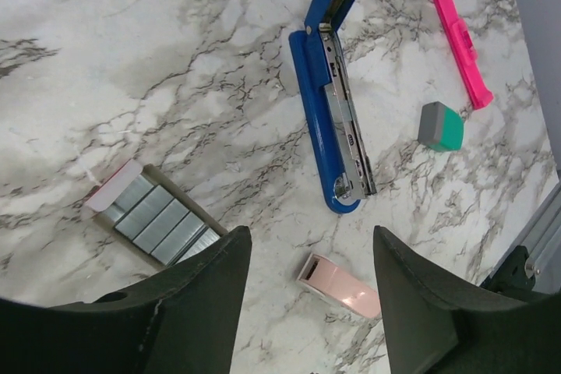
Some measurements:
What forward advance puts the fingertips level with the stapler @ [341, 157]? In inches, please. 4.6 inches
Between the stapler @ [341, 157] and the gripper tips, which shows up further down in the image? the gripper tips
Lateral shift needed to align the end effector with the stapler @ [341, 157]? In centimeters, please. 2.0 centimeters to the right
